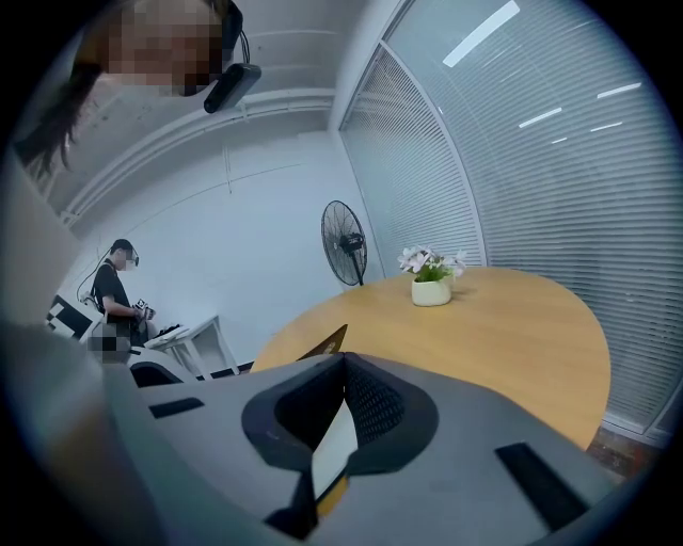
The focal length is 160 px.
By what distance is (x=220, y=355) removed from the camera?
4.946 feet

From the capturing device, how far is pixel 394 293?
673mm

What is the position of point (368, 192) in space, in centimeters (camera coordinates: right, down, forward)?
(23.5, -79.6, 150.8)

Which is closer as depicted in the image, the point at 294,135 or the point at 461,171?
the point at 461,171

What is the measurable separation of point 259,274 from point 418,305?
1621 millimetres

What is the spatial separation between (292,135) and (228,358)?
9.356 ft

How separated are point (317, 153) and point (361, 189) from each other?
789mm

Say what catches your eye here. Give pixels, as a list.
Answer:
- pale sheet (333, 449)

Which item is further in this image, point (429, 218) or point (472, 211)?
point (429, 218)

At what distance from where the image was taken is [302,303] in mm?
1761

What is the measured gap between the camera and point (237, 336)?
5.158ft

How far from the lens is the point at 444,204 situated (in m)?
0.812

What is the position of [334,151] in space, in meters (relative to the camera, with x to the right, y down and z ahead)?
(-0.135, -1.526, 1.771)

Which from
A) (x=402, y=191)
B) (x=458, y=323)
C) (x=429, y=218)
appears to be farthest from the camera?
(x=402, y=191)

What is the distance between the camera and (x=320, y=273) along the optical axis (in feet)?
5.876

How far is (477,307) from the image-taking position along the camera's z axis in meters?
0.356

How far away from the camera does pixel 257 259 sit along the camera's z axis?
161.0 centimetres

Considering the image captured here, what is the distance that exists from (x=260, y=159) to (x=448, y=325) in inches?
89.85
